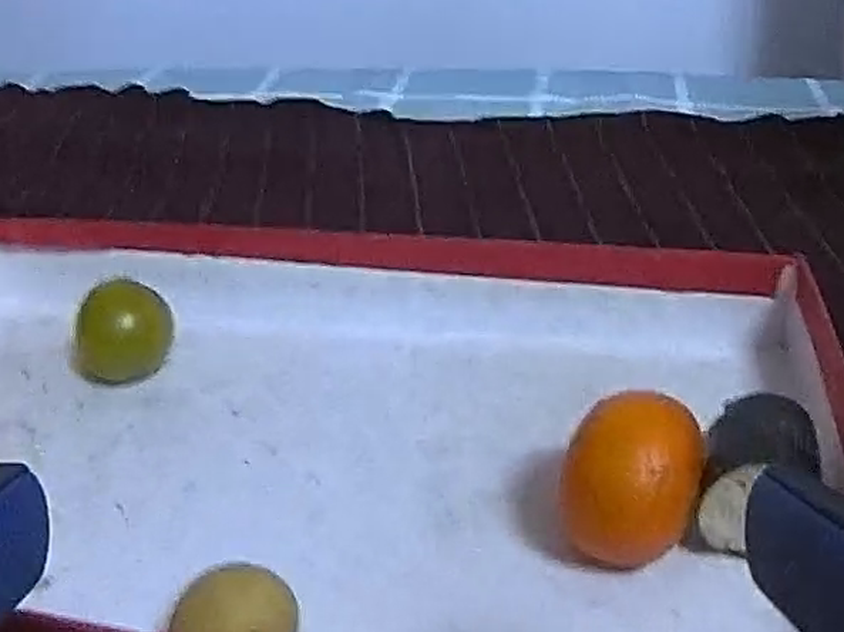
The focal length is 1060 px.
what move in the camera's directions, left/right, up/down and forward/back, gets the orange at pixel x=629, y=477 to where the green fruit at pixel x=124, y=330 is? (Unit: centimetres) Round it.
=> 14 centimeters left; 2 centimeters up; 10 centimeters forward
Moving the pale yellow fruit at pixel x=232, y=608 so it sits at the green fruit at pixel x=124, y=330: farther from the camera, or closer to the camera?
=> farther
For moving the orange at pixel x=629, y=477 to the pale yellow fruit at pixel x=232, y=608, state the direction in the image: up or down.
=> down
